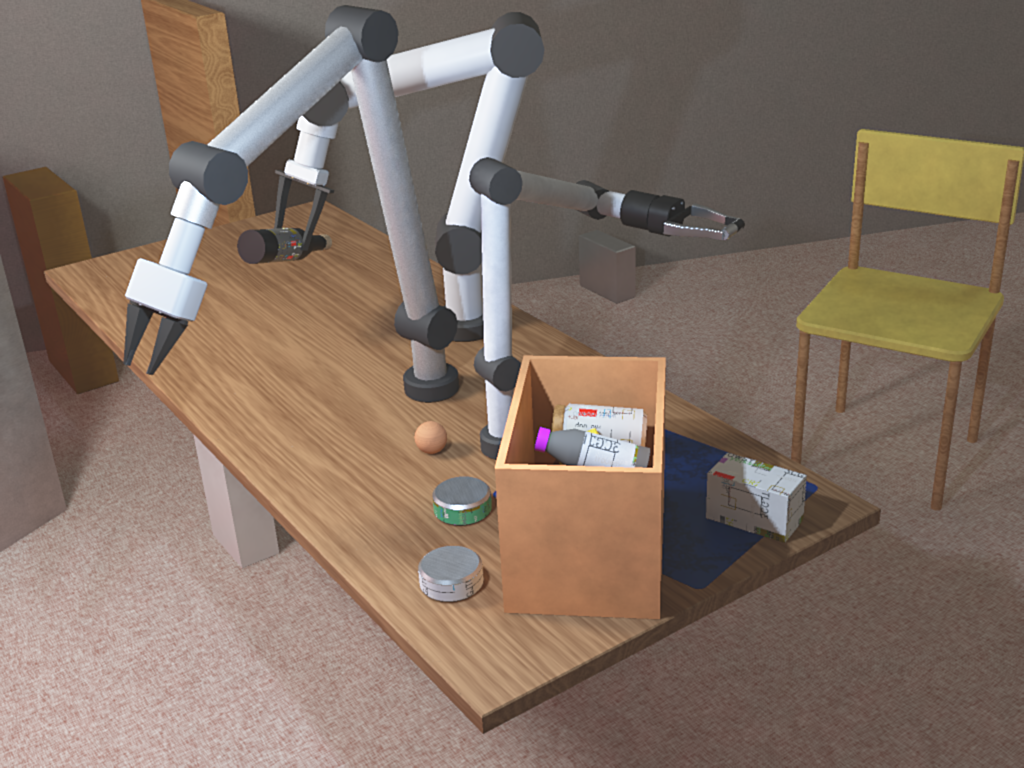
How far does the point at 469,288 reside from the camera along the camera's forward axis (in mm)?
2277

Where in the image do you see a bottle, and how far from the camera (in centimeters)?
(590,449), 154.3 centimeters

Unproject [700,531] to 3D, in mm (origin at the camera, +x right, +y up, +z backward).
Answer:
(265, -207, -1733)

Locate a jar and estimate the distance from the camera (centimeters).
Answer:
(603, 421), 168.4 centimeters

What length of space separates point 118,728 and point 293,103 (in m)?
1.547

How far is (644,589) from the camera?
1.550 metres

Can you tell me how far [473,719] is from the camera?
4.774 feet

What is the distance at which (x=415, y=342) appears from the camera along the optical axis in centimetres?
207.3

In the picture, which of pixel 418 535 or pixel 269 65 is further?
pixel 269 65

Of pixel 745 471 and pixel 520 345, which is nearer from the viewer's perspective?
pixel 745 471

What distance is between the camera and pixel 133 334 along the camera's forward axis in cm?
167.1

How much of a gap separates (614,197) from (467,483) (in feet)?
1.959

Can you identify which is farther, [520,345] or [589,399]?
[520,345]

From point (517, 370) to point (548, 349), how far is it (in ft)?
1.303

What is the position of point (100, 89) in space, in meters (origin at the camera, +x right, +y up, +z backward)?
(-1.317, 0.943, -3.953)

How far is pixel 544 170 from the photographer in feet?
14.546

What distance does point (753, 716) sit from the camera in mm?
2571

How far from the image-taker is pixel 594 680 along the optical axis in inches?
105.92

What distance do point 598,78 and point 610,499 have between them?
10.125ft
